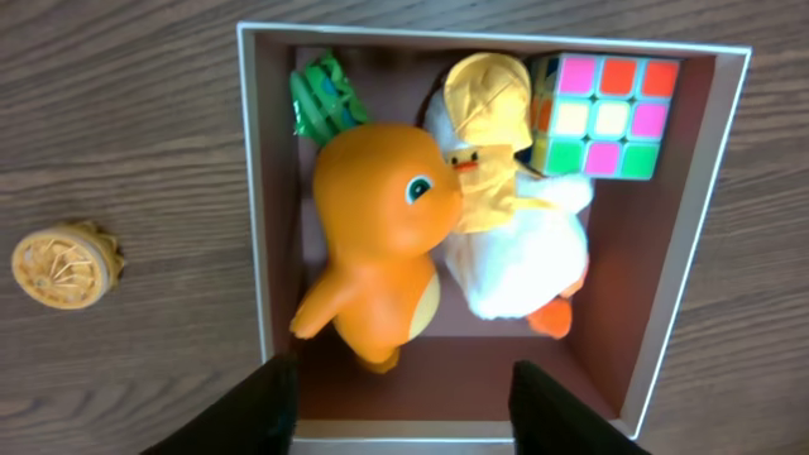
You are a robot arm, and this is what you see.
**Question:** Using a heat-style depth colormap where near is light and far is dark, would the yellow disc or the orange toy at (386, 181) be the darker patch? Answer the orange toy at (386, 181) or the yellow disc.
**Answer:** The yellow disc

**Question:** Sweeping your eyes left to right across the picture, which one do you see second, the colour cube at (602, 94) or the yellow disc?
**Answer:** The colour cube

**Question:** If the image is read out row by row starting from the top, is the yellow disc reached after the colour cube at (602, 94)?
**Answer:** Yes

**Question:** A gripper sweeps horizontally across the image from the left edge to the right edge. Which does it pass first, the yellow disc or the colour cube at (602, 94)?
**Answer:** The yellow disc

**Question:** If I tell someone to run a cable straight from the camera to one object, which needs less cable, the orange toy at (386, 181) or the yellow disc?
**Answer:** The orange toy

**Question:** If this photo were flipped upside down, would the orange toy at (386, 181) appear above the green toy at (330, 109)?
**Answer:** Yes

